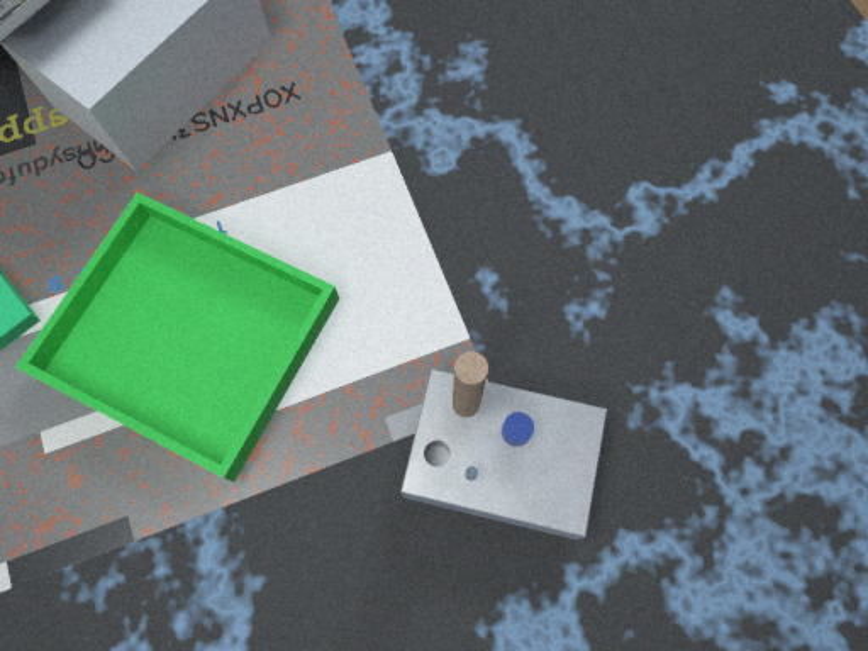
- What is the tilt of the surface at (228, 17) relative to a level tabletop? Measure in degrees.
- ~90°
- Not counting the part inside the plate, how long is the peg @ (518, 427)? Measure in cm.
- ~1.1 cm
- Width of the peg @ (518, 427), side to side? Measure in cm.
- ~1.3 cm
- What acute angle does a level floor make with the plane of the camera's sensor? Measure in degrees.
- ~18°
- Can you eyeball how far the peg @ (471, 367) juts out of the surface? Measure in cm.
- ~5.9 cm
